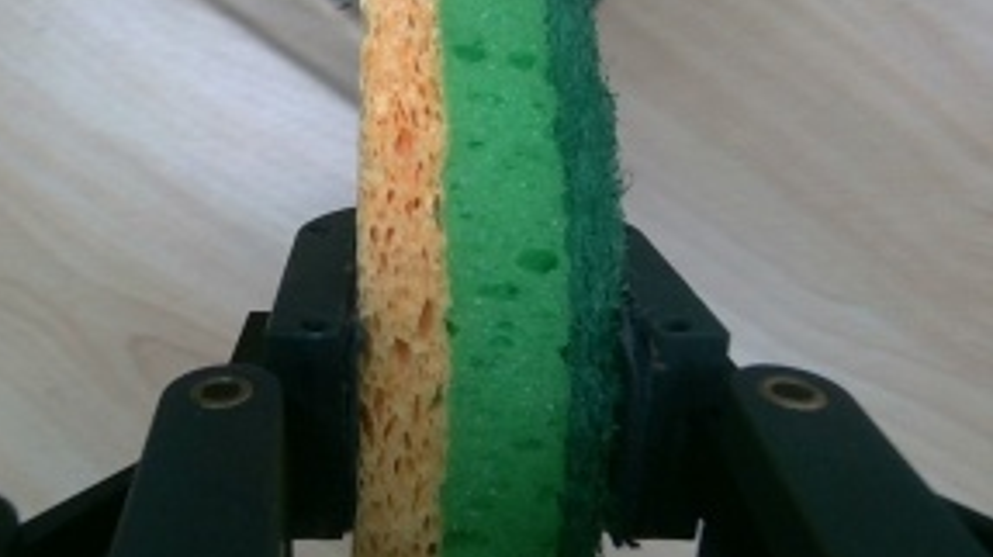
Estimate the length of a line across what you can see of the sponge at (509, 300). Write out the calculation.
Real size: about 2.6 cm
Edges: (360, 299), (616, 302)
Size in the image = sqrt((616 - 360)^2 + (302 - 299)^2) = 256 px
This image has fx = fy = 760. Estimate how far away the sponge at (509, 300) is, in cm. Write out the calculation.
Depth = focal length * real size / size in the image = 760 * 2.6 / 256 = 7.7 cm
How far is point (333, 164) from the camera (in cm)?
22.6
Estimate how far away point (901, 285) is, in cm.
21.9
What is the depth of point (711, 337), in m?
0.073
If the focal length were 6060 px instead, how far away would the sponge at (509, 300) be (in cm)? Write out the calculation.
Depth = focal length * real size / size in the image = 6060 * 2.6 / 256 = 61.5 cm
